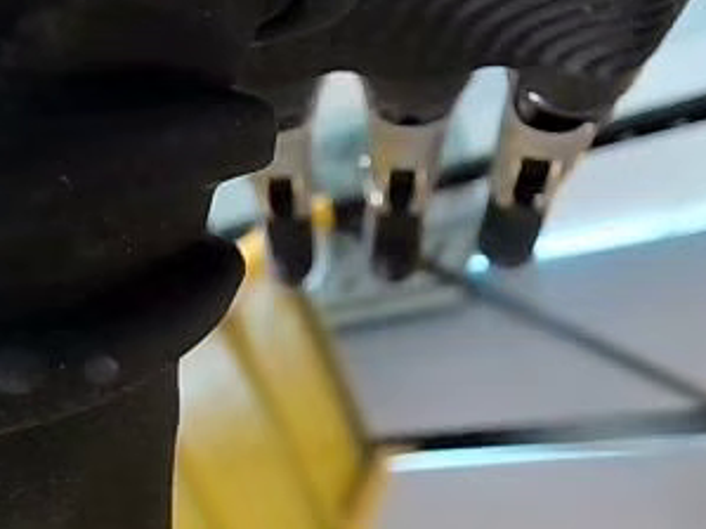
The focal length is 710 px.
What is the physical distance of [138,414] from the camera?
7.4 centimetres

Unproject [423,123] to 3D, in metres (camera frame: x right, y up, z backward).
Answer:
(0.014, 0.027, -0.145)

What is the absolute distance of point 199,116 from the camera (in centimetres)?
7.0

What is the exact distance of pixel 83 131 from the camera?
0.196 ft

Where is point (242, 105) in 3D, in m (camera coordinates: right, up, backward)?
(-0.012, 0.016, -0.077)

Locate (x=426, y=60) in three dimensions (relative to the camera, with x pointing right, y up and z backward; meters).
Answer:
(0.011, 0.031, -0.117)

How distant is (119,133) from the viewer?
62 mm

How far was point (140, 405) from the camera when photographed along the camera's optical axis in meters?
0.07

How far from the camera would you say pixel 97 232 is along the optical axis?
2.51 inches

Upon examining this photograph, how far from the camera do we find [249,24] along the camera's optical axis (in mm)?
73

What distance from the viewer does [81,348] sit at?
0.06 meters

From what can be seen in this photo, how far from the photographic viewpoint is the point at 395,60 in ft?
0.38
